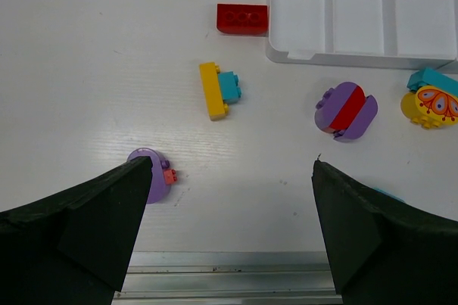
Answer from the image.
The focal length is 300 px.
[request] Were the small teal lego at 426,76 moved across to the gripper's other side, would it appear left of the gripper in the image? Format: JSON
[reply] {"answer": "yes"}
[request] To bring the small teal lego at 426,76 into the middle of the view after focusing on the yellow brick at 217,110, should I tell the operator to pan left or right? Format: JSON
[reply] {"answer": "right"}
